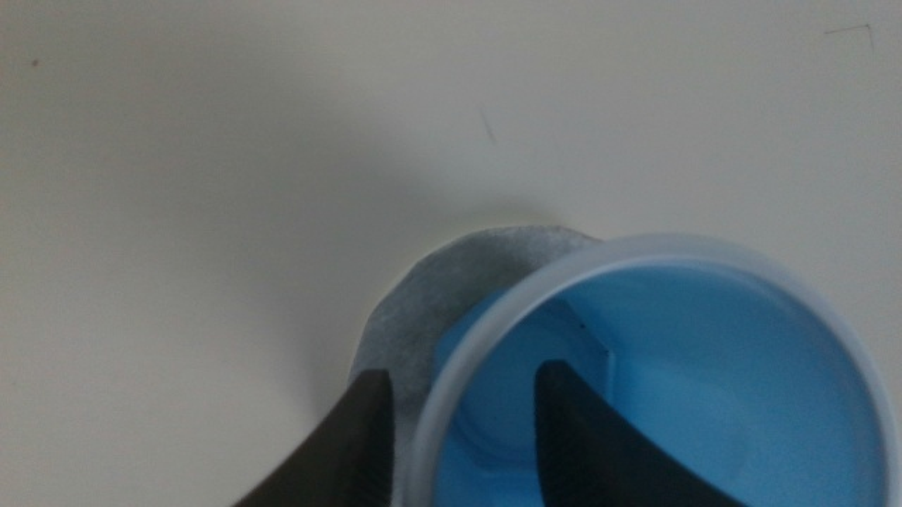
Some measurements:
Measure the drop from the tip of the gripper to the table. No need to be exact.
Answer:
4 cm.
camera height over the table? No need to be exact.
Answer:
16 cm.
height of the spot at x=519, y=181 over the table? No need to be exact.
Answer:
0 cm.
